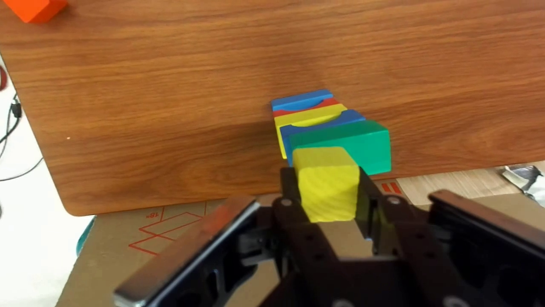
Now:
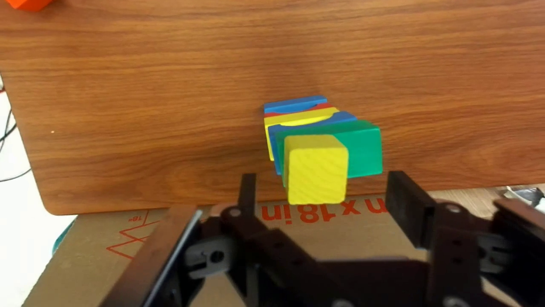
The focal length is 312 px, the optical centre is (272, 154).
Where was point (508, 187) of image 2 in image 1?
[506, 167]
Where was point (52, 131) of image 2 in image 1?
[67, 137]
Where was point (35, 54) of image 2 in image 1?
[47, 64]
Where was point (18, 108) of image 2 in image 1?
[33, 118]
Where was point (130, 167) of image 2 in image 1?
[145, 168]
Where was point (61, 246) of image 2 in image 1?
[85, 245]
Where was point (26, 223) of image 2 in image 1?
[35, 220]
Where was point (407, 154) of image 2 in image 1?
[410, 140]
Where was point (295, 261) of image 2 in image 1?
on the gripper
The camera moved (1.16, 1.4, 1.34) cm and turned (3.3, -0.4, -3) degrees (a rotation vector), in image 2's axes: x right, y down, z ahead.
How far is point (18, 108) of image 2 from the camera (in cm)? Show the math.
Match in image 1: (33, 118)
Lens distortion: small
Without the rotation = (33, 118) rotated by (-3.3, 0.4, 3) degrees = (40, 124)
Parallax in x = 40 - 18 = 22 px
Pixels from centre = 40 - 272 = -232 px
Depth = (focal length * move right - pixels from centre * move ahead) / parallax = (312 * 1.16 - (-232) * 1.34) / 22 = (361.92 - (-310.88)) / 22 = 672.8 / 22 = 30.6 cm
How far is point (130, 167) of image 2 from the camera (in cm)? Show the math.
Match in image 1: (145, 168)
Lens distortion: small
Without the rotation = (145, 168) rotated by (-3.3, 0.4, 3) degrees = (146, 179)
Parallax in x = 146 - 130 = 16 px
Pixels from centre = 146 - 272 = -126 px
Depth = (focal length * move right - pixels from centre * move ahead) / parallax = (312 * 1.16 - (-126) * 1.34) / 16 = (361.92 - (-168.84)) / 16 = 530.76 / 16 = 33.2 cm
